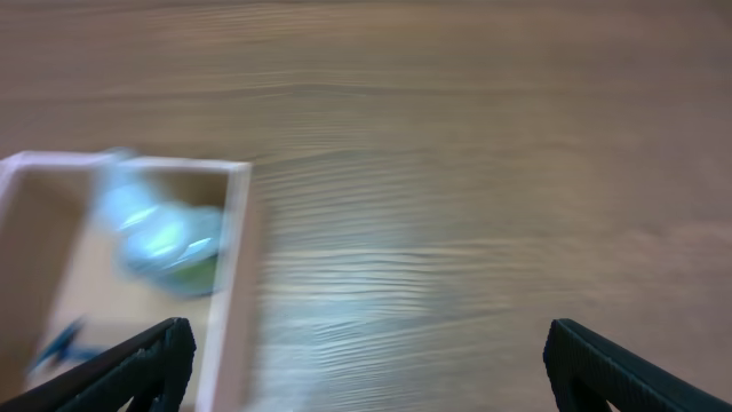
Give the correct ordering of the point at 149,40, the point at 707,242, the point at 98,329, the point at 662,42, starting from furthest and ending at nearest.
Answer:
the point at 662,42, the point at 149,40, the point at 707,242, the point at 98,329

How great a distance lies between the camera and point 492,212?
0.415 meters

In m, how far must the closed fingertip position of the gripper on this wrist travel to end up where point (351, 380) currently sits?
0.273

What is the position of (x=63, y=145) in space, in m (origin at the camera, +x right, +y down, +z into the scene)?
(-0.339, -0.066, 0.416)

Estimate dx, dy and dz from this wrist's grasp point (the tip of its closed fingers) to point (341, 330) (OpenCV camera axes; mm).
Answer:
(-20, 85, 260)

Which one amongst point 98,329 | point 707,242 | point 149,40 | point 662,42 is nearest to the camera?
point 98,329

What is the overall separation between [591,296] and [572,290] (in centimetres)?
2.1

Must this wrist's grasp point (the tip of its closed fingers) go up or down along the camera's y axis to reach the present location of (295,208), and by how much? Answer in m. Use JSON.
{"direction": "up", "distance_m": 0.030}

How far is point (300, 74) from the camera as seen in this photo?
47.7 centimetres

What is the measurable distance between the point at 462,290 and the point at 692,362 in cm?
23.3

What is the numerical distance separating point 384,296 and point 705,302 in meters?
0.339

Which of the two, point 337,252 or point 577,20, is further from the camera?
point 577,20

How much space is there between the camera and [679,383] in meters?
0.061

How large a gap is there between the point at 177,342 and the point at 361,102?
1.350 feet

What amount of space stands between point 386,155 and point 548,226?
0.199 metres

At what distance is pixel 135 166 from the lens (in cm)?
30.9

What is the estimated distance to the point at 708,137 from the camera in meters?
0.477

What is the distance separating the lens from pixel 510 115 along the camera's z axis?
0.472 metres

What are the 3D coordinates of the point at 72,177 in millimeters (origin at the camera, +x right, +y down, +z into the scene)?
(-256, -23, 324)

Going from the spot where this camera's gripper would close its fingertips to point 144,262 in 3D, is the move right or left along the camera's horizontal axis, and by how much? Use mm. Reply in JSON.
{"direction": "left", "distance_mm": 162}

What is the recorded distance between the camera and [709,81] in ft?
1.702

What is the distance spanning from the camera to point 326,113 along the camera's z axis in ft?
1.494

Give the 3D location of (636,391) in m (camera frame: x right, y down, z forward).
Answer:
(0.047, 0.032, 0.063)

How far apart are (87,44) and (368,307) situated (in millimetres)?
492

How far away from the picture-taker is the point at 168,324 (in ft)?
0.287

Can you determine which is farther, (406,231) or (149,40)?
(149,40)
